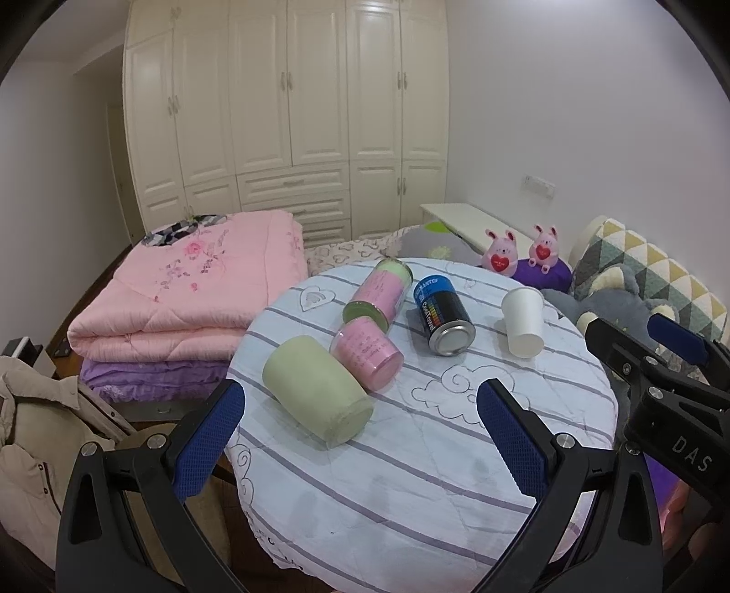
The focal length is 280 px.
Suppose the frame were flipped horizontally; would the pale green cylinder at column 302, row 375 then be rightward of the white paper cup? yes
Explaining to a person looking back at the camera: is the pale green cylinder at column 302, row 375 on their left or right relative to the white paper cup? right
